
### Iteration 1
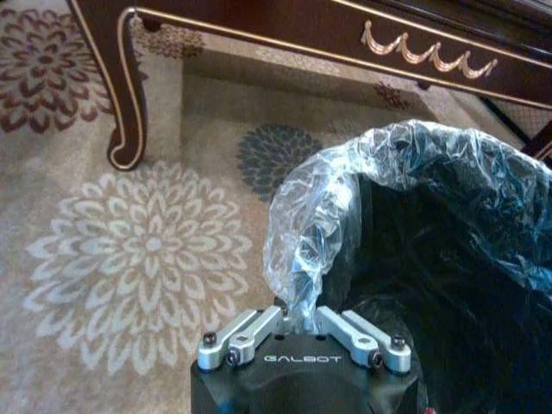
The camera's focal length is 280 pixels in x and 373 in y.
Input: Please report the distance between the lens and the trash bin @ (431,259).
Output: 24.1 centimetres

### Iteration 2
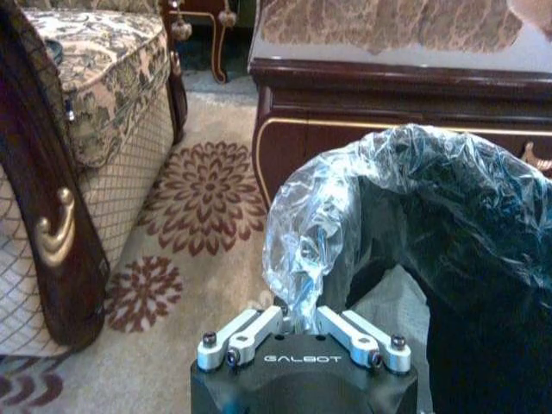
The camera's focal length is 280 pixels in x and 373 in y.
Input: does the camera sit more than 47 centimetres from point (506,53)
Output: yes

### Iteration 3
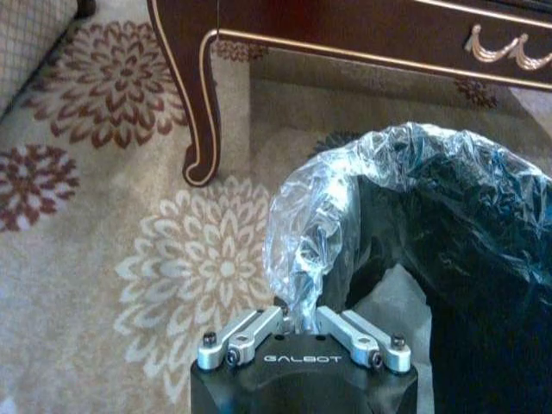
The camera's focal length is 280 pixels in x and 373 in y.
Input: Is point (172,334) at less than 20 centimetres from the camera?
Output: no
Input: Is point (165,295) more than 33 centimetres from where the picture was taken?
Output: yes
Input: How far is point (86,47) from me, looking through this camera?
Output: 94.7 centimetres

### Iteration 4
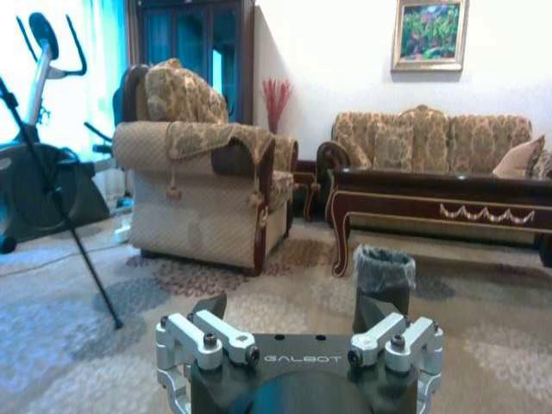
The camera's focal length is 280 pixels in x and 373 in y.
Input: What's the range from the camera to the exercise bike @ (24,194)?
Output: 200.8 centimetres
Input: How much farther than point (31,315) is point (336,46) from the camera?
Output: 231.3 centimetres
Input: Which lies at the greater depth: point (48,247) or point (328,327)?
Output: point (48,247)
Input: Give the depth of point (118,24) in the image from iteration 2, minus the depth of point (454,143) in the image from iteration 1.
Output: 62.8 centimetres
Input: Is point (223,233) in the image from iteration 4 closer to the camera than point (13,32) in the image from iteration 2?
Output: no
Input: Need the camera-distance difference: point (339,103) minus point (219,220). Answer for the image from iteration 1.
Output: 55.0 centimetres
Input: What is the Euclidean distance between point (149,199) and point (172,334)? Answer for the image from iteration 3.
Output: 27.1 centimetres
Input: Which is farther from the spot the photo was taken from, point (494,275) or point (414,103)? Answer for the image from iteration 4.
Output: point (414,103)
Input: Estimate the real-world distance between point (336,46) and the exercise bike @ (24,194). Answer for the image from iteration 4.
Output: 330.6 centimetres
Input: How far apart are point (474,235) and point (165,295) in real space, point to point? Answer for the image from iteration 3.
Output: 53.4 centimetres
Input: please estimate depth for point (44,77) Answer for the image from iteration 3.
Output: 83.7 centimetres
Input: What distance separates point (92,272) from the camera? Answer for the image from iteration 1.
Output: 55.8 centimetres
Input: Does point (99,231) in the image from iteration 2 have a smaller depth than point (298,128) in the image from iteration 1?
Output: yes
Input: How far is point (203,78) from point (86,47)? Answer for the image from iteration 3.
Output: 67.0 centimetres
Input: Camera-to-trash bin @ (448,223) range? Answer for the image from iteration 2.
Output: 23.4 centimetres
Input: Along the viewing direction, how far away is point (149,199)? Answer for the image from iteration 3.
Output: 68.1 centimetres
